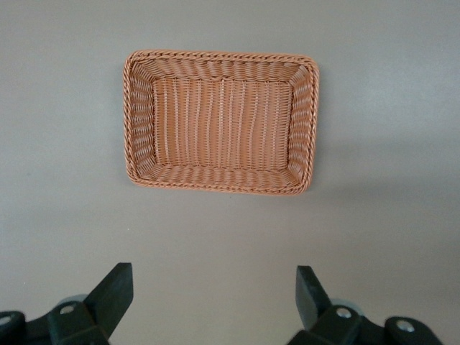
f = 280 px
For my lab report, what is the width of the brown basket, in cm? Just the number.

24.4

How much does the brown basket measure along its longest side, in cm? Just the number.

34.4

